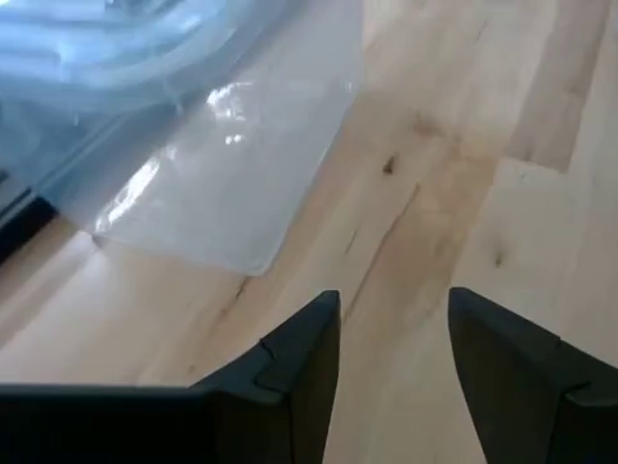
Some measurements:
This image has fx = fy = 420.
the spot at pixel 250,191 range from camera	30.2 centimeters
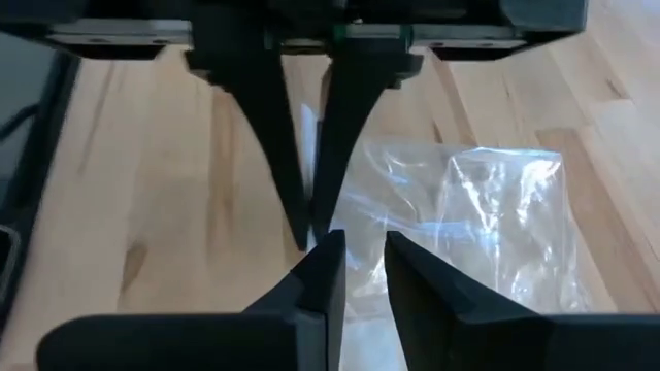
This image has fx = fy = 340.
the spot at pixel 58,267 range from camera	17.9 centimeters
